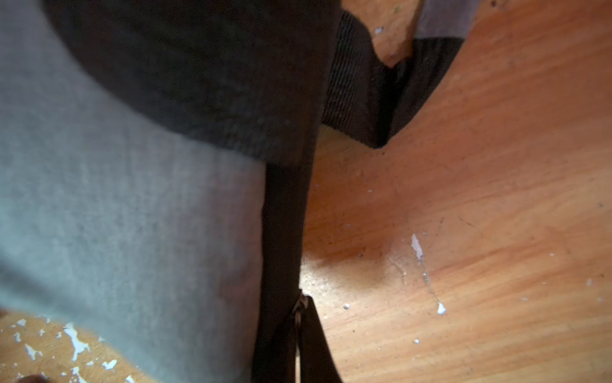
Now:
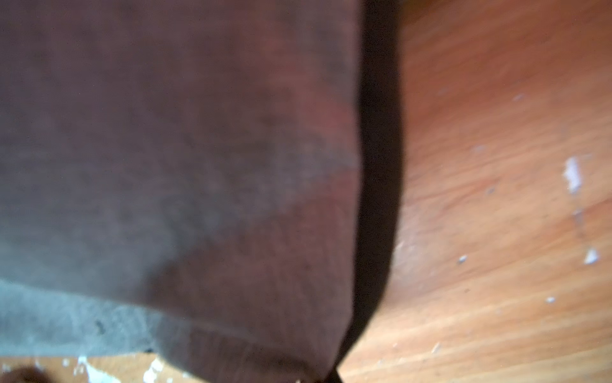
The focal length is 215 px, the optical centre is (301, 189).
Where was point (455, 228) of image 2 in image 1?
[339, 282]
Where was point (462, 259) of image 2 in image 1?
[347, 306]
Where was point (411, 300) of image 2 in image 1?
hidden
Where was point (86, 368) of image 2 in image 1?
[78, 378]
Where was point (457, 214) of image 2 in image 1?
[339, 271]
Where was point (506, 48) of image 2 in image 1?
[357, 159]
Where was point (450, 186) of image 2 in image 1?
[331, 251]
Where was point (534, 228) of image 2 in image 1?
[396, 285]
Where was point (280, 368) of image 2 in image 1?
on the gripper
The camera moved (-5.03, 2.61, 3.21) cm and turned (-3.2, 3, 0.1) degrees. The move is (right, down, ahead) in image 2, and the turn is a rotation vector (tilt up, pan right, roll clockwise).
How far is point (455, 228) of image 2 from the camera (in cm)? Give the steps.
Same point in image 1: (339, 282)
Lens distortion: small, but non-square pixels can throw off triangulation
Depth by eye ≈ 9.0 cm
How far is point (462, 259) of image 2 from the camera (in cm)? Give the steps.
Same point in image 1: (347, 306)
Lens distortion: small, but non-square pixels can throw off triangulation
Depth by eye ≈ 9.3 cm
